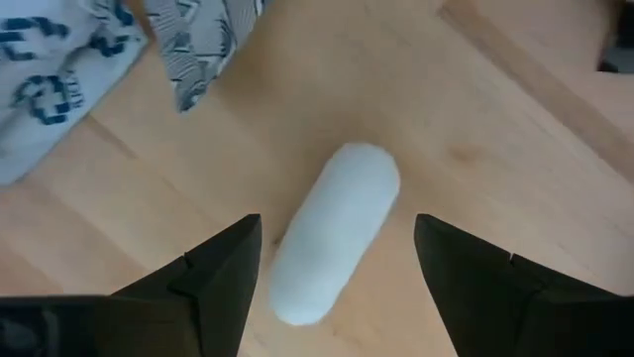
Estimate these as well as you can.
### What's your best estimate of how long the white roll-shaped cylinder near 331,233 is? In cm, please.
I'd put the white roll-shaped cylinder near 331,233 at 8.5cm.

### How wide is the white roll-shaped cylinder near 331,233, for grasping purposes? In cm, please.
Looks like 3.3cm.

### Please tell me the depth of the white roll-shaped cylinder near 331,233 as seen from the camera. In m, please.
0.131m or so.

